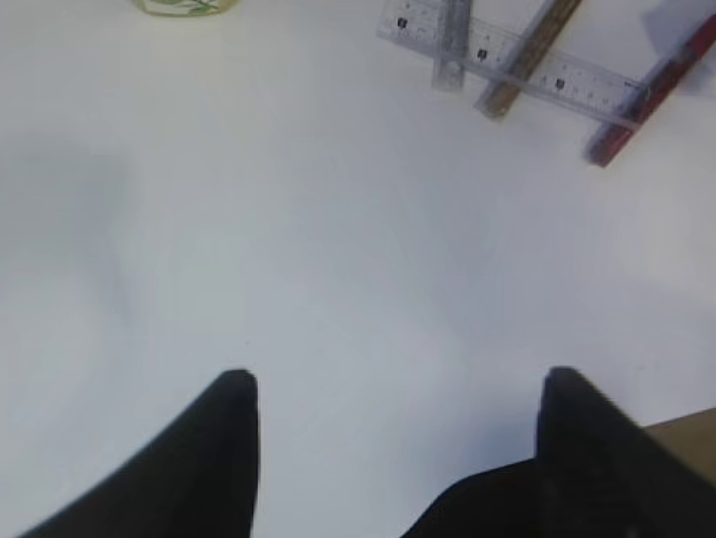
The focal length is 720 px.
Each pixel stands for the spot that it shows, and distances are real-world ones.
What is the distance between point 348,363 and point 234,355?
62mm

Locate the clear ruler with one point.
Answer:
(519,53)

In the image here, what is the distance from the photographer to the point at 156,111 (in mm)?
397

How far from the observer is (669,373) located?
1.436 feet

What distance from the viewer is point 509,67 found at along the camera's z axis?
0.421 meters

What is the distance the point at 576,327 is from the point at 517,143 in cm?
11.6

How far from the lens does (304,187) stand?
40.8 centimetres

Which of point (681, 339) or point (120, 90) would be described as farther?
point (681, 339)

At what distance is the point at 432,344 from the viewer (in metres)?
0.416

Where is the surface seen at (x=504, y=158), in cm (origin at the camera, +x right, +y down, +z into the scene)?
(8.8, -6.6, 42.8)

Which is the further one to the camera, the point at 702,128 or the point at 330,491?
the point at 702,128

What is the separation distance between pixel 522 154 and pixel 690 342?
0.155 m

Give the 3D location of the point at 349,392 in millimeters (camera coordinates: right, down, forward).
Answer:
(-4, 68, 407)

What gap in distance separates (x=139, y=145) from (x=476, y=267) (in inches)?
7.91

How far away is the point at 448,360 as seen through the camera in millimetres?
417

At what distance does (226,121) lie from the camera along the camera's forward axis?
403 mm

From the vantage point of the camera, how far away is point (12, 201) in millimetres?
384
